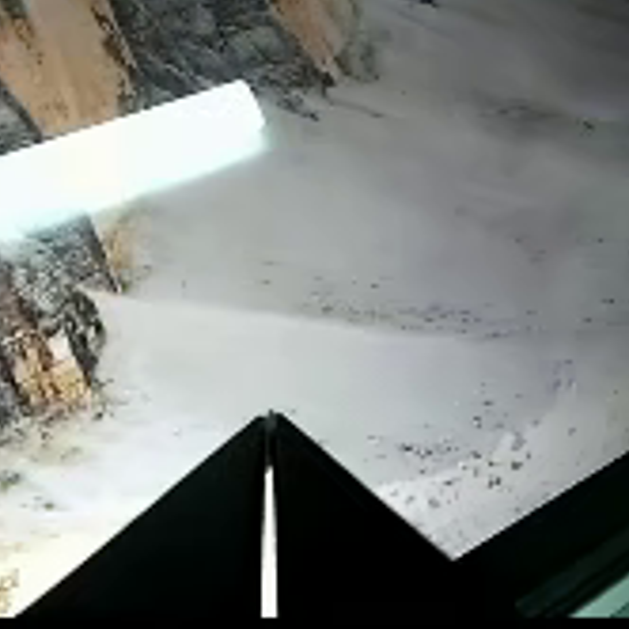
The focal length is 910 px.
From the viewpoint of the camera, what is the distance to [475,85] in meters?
0.79

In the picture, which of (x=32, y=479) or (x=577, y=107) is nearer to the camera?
(x=32, y=479)

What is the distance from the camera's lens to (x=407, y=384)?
702 millimetres

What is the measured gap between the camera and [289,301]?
2.248 ft

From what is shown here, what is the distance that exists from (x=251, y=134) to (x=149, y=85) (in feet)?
0.28

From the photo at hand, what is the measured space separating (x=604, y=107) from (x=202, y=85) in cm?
36.3

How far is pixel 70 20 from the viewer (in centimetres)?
68.0

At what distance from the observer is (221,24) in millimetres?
724

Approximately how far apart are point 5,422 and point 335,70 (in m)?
0.39

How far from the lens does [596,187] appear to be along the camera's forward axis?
0.80 meters

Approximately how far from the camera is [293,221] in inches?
27.64

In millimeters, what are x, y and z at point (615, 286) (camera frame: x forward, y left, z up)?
(785, -252, 24)

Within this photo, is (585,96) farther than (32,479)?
Yes

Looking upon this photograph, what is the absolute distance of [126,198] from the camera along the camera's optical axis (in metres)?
0.66

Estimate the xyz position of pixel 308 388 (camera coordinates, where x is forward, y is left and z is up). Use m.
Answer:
(0.674, 0.004, -0.055)

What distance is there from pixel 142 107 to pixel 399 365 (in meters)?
0.28

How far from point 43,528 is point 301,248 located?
10.95 inches

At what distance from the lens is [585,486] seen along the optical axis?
72.6cm

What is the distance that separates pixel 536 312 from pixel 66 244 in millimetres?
377

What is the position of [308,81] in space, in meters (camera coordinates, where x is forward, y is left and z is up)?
(0.737, 0.005, 0.189)
